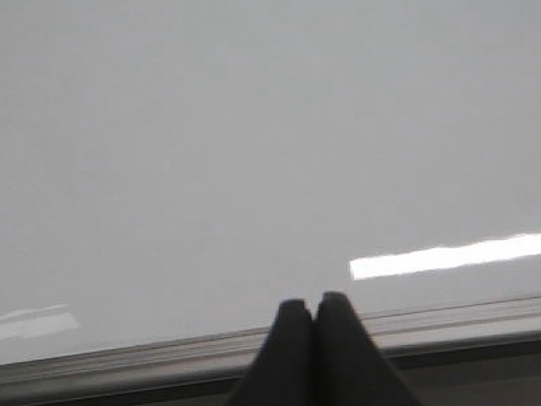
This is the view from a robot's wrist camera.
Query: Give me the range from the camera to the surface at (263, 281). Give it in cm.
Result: That's 32.6 centimetres.
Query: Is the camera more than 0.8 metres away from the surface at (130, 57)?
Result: No.
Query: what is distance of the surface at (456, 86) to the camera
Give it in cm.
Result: 31.9 centimetres or so.
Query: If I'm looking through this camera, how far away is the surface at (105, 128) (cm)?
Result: Looks like 35.8 centimetres.
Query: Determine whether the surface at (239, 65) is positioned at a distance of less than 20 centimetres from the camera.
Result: No.
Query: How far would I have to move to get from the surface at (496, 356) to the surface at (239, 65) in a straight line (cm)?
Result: The distance is about 19.5 centimetres.
